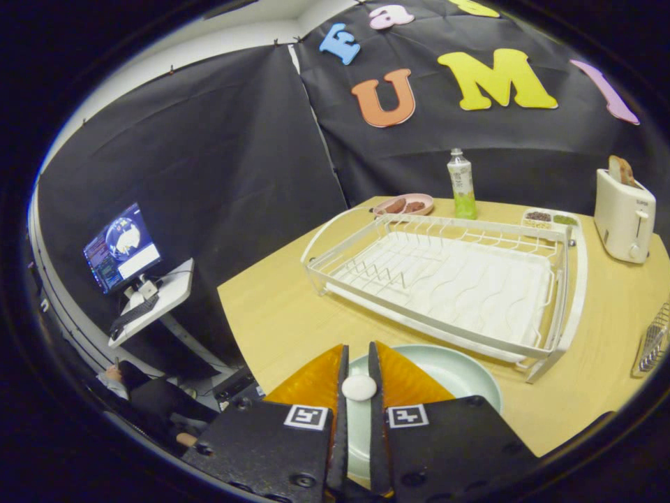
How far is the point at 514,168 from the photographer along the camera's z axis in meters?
0.495

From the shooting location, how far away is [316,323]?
345mm

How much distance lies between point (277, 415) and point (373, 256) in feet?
1.409

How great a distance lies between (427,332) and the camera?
228 mm

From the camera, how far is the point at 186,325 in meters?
0.806

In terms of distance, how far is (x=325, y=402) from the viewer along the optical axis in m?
0.073

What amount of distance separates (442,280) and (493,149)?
58.0cm

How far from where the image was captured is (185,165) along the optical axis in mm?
689

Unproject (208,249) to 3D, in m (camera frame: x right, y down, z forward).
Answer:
(-0.535, -0.012, 0.837)

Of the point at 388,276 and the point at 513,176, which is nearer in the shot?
the point at 388,276

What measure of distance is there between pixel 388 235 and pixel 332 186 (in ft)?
2.260

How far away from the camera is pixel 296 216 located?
1044 mm

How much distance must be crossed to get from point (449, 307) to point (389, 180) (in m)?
0.782

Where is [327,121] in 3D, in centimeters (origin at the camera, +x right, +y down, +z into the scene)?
(-6.1, -76.9, 97.5)

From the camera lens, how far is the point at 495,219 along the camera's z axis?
47.9 cm

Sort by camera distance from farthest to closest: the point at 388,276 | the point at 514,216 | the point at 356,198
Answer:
1. the point at 356,198
2. the point at 514,216
3. the point at 388,276

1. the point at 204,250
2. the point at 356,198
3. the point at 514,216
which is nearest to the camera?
the point at 514,216

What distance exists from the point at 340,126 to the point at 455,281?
3.259 ft

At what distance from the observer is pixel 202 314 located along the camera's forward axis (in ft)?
2.804

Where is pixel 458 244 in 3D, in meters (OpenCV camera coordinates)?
(0.244, -0.018, 0.398)

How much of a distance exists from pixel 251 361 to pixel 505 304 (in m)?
0.389

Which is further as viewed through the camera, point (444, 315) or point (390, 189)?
point (390, 189)
